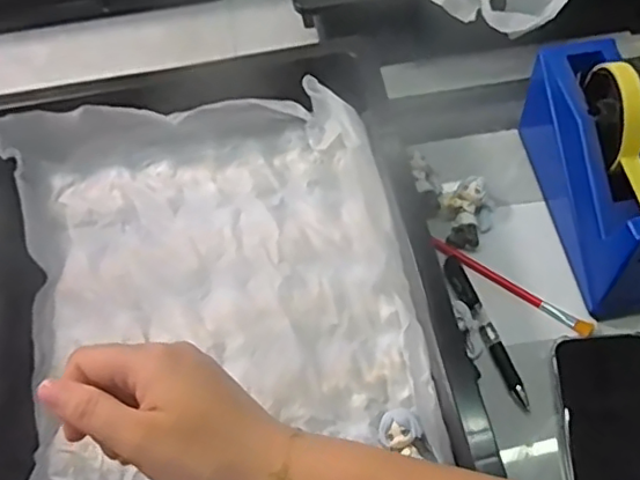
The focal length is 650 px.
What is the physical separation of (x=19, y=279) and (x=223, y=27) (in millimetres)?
335

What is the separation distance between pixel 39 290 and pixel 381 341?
0.264 m

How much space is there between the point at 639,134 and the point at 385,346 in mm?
237

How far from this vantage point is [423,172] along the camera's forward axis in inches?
22.18

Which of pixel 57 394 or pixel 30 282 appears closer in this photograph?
pixel 57 394

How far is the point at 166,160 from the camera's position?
0.584 metres

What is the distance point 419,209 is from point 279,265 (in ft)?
0.416

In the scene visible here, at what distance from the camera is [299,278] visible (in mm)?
501

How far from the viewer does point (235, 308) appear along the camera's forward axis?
0.497 metres

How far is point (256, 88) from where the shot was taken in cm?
55.9

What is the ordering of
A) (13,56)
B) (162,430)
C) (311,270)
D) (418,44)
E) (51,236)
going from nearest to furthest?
(162,430)
(311,270)
(51,236)
(418,44)
(13,56)

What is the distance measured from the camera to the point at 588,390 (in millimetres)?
1346

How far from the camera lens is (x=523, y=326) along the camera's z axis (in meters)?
0.482

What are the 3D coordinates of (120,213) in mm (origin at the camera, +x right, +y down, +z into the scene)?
(-151, -17, 561)

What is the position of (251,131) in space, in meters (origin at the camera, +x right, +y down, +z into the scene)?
(-0.051, -0.088, 0.584)

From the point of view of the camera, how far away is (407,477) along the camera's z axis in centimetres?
28.9

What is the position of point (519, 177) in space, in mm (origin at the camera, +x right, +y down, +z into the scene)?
(177, -53, 559)

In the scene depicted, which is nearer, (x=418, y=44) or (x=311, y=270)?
(x=311, y=270)

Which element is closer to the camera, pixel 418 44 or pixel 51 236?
pixel 51 236

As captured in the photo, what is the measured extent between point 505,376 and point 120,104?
0.360 meters

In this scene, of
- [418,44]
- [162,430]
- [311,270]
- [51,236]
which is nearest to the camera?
[162,430]

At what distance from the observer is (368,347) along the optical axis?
0.464m

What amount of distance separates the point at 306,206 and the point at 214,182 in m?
0.081
